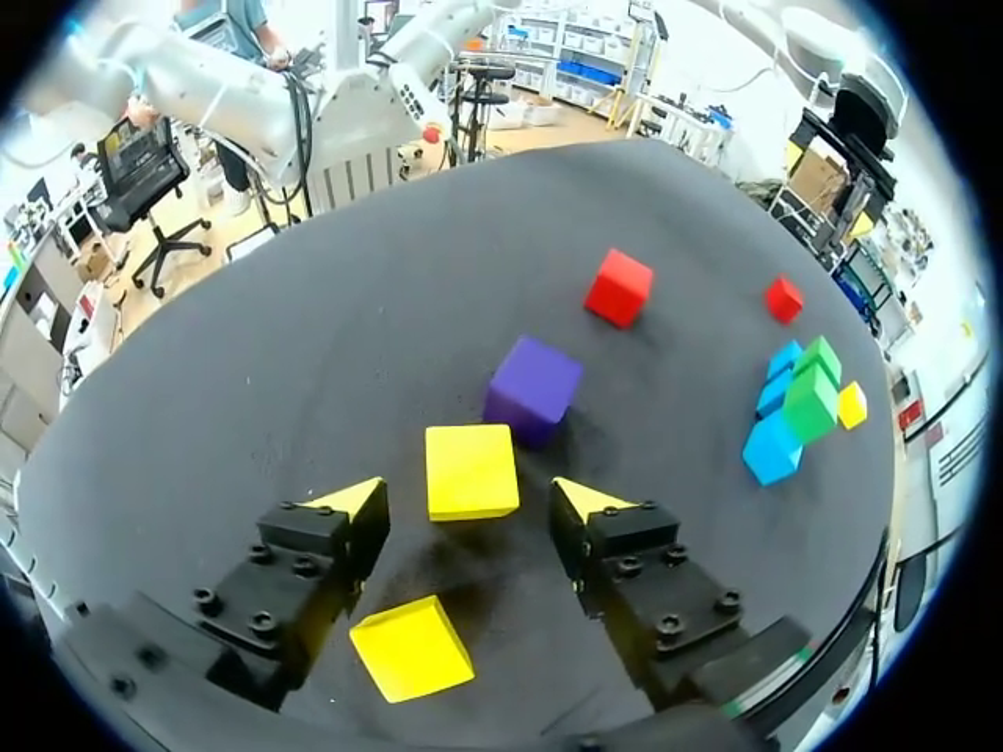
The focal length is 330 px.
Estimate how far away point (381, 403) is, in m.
0.151
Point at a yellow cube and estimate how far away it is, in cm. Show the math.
Pixel: (470, 467)
Edge pixels: (427, 475), (516, 468)
Span in pixels = sqrt((516 - 427)^2 + (475 - 468)^2) = 89 px
True span: about 3.0 cm
Depth = focal length * true span / span in pixels = 330 * 3.0 / 89 = 11.1 cm
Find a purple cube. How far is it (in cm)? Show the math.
Pixel: (535, 387)
Edge pixels: (494, 373), (568, 411)
Span in pixels = sqrt((568 - 494)^2 + (411 - 373)^2) = 83 px
True span: about 3.2 cm
Depth = focal length * true span / span in pixels = 330 * 3.2 / 83 = 12.7 cm
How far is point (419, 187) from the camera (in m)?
0.258
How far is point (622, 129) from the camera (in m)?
3.059
